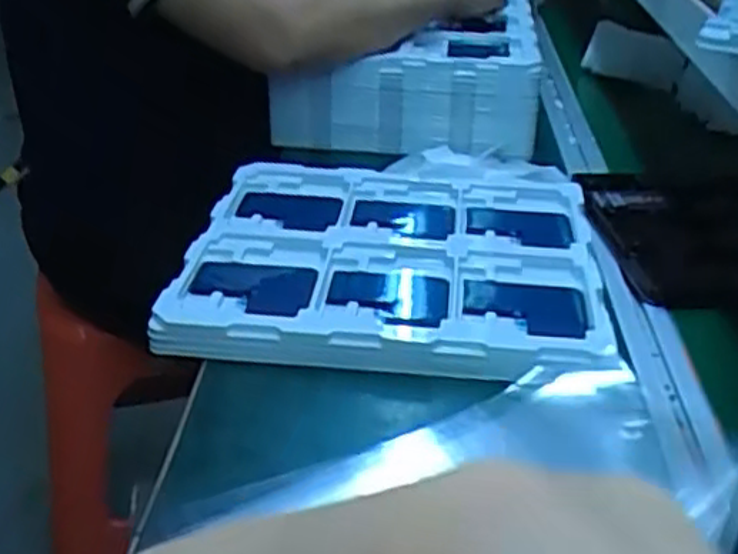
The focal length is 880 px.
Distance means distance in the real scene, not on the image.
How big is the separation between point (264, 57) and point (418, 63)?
0.163m

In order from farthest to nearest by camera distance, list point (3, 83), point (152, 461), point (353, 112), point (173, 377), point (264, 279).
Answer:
point (3, 83)
point (152, 461)
point (173, 377)
point (353, 112)
point (264, 279)

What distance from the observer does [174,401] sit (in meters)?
1.108

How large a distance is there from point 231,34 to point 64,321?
0.447 meters

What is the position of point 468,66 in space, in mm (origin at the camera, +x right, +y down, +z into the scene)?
(107, -226, 939)

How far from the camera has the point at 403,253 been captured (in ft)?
2.370

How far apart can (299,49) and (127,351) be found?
1.543 ft

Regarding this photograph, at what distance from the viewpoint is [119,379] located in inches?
45.44

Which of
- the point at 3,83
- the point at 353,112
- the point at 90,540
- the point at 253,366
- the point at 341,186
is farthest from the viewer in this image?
the point at 3,83

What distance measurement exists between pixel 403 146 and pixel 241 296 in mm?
391

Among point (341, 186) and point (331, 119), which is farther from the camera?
point (331, 119)

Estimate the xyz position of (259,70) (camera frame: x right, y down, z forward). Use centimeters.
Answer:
(-11.9, -22.3, 95.4)

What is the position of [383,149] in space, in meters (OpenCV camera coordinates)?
(0.016, -0.145, 0.994)

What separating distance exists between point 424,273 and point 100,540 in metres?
0.837

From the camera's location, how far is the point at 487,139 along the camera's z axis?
39.64 inches

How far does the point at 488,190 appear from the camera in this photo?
0.836 m

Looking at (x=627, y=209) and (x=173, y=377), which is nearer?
(x=627, y=209)

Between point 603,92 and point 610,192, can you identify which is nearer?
point 610,192

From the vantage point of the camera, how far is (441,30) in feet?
3.517

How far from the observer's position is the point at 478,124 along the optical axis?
1.013m

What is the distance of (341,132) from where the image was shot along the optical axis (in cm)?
99.9

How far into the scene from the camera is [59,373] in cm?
122.2

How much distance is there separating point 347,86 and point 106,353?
18.60 inches
